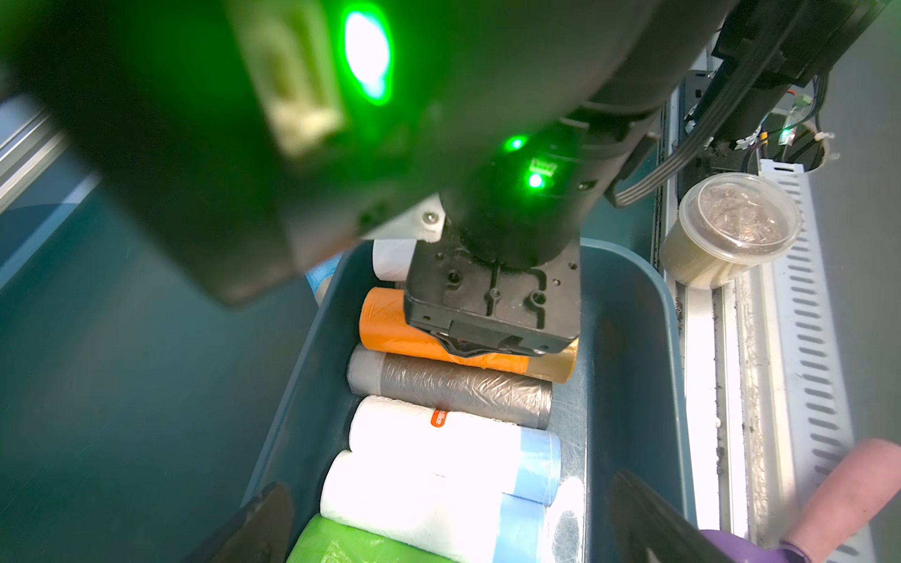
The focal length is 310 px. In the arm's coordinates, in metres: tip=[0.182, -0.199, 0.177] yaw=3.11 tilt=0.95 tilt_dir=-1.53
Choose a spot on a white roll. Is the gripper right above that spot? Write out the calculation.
White roll: pixel (420, 509)
Going straight down, the gripper lands at: (462, 476)
Offset right in the image: about -0.027 m
Offset up in the image: about -0.018 m
Image right, in the arm's axes = (cos(yaw), sin(yaw)) = (cos(3.11), sin(3.11)) = (-1.000, 0.032)
Image up, in the arm's axes = (-sin(yaw), cos(yaw)) = (-0.032, -1.000)
Move = offset right * image right + offset up * image up = -0.027 * (-1.000, 0.032) + (-0.018) * (-0.032, -1.000) = (0.028, 0.017) m
Goal = tip + move = (0.182, -0.199) + (0.028, 0.017) = (0.210, -0.182) m
Distance to move = sqrt(0.028^2 + 0.017^2) = 0.033 m
Lined up (within 0.02 m)? 0.033 >= 0.02, so no
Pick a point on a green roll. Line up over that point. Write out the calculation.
Green roll: pixel (330, 542)
Going straight down, the gripper lands at: (462, 476)
Offset right in the image: about -0.085 m
Offset up in the image: about -0.035 m
Image right, in the arm's axes = (cos(yaw), sin(yaw)) = (cos(3.11), sin(3.11)) = (-1.000, 0.032)
Image up, in the arm's axes = (-sin(yaw), cos(yaw)) = (-0.032, -1.000)
Move = offset right * image right + offset up * image up = -0.085 * (-1.000, 0.032) + (-0.035) * (-0.032, -1.000) = (0.086, 0.032) m
Goal = tip + move = (0.182, -0.199) + (0.086, 0.032) = (0.268, -0.167) m
Distance to move = sqrt(0.086^2 + 0.032^2) = 0.092 m
Lined up to begin with (within 0.02 m)? 0.092 >= 0.02, so no
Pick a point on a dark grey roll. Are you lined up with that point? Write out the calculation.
Dark grey roll: pixel (492, 393)
Going straight down, the gripper lands at: (462, 476)
Offset right in the image: about 0.023 m
Offset up in the image: about 0.049 m
Image right, in the arm's axes = (cos(yaw), sin(yaw)) = (cos(3.11), sin(3.11)) = (-1.000, 0.032)
Image up, in the arm's axes = (-sin(yaw), cos(yaw)) = (-0.032, -1.000)
Move = offset right * image right + offset up * image up = 0.023 * (-1.000, 0.032) + 0.049 * (-0.032, -1.000) = (-0.025, -0.048) m
Goal = tip + move = (0.182, -0.199) + (-0.025, -0.048) = (0.157, -0.247) m
Distance to move = sqrt((-0.025)^2 + (-0.048)^2) = 0.054 m
Lined up (within 0.02 m)? 0.054 >= 0.02, so no
